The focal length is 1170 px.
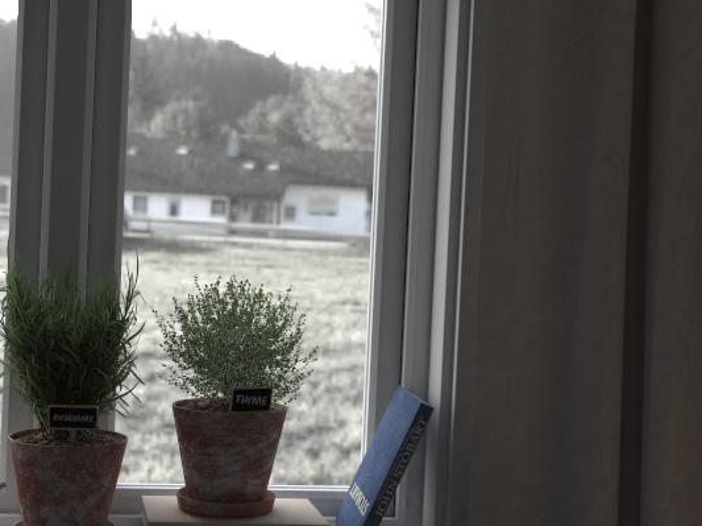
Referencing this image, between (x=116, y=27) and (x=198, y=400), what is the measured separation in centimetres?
53

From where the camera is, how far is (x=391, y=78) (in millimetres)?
1697

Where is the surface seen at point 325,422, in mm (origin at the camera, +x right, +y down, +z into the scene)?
(-37, 234, 1712)

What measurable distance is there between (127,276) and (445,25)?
58cm

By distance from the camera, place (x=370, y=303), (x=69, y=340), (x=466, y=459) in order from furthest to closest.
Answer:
(x=370, y=303) → (x=466, y=459) → (x=69, y=340)

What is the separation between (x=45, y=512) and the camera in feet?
4.82

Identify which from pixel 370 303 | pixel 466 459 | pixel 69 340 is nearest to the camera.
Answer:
pixel 69 340

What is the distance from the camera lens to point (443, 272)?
1634 millimetres

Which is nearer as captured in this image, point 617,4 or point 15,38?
point 617,4

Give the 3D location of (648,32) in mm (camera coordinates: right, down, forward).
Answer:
(399, -310, 1592)

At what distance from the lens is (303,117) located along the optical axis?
1.70m

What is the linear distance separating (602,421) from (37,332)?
725 mm

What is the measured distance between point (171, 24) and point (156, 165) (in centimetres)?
20

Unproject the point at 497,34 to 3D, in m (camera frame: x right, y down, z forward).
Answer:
(0.19, -0.30, 1.53)

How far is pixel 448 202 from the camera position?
1.62 meters

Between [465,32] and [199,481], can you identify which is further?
[465,32]

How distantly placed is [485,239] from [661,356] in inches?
10.5

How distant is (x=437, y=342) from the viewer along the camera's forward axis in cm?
164

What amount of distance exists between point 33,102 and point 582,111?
74cm

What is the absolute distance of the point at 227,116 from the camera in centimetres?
168

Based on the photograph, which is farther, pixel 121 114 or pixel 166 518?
pixel 121 114

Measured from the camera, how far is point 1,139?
1614 mm

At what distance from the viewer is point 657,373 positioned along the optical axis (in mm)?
1497
